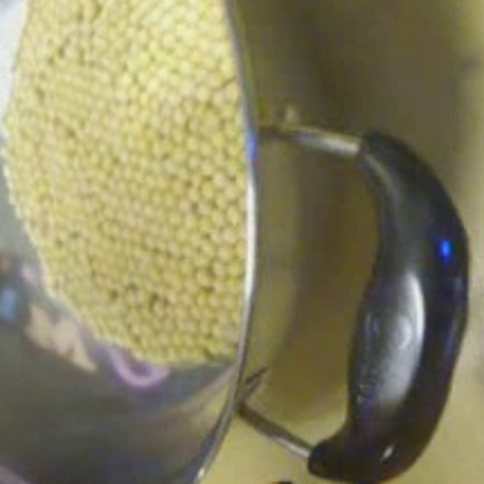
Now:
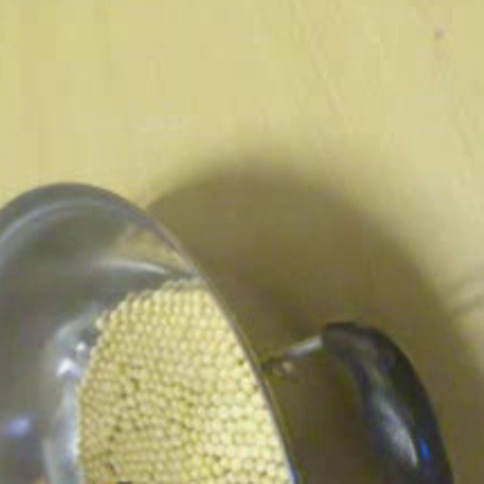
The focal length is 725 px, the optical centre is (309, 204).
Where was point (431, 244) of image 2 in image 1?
out of view
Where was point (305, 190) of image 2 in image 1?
out of view
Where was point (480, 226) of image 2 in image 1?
out of view
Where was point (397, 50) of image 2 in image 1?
out of view
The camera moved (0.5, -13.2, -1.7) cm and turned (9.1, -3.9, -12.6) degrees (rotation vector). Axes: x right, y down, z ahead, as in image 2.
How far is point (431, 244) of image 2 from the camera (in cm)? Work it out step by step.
In image 1: out of view, so can't triangulate
Depth by eye ≈ 24.3 cm
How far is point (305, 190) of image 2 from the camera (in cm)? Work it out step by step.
In image 1: out of view, so can't triangulate
Depth by eye ≈ 28.4 cm
